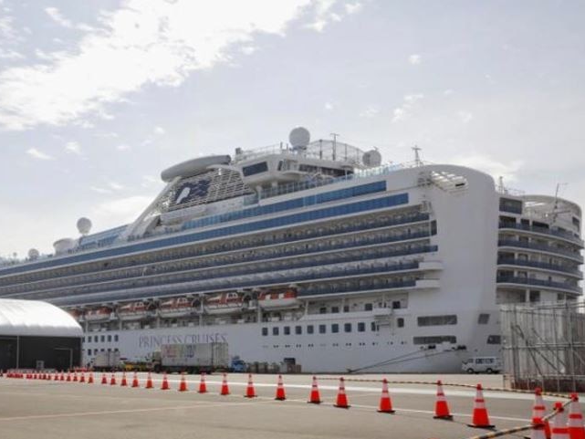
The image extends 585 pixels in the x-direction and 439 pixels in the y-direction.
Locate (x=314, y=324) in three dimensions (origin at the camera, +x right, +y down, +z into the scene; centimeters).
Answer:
(175, 838, 6006)

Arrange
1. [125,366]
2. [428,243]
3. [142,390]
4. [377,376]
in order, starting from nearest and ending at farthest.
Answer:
[142,390]
[377,376]
[428,243]
[125,366]

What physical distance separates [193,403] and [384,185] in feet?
126

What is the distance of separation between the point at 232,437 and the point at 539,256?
4943cm

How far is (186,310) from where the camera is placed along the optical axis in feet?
241

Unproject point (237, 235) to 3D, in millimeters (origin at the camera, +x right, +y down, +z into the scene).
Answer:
(-5058, 1517, 69503)

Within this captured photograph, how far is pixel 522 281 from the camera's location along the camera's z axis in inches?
2171

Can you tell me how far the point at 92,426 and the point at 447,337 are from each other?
40890mm

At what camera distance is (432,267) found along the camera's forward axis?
176 feet

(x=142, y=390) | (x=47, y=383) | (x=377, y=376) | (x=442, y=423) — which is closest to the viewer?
(x=442, y=423)

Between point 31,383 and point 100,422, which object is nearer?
point 100,422

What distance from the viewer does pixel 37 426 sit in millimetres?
14792

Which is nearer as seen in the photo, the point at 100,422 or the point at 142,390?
the point at 100,422

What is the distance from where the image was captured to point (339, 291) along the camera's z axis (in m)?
59.6

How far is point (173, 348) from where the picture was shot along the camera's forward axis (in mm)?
60568

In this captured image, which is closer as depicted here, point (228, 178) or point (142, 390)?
point (142, 390)

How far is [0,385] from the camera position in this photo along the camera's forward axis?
34.7m

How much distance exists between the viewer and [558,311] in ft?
95.3

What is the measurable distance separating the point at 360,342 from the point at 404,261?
6.91 metres

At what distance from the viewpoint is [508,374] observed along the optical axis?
29.8 meters

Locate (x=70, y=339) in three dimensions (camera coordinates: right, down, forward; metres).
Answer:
(-19.86, 10.79, 67.39)

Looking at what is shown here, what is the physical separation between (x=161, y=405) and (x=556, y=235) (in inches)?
1800

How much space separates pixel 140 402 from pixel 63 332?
47899mm
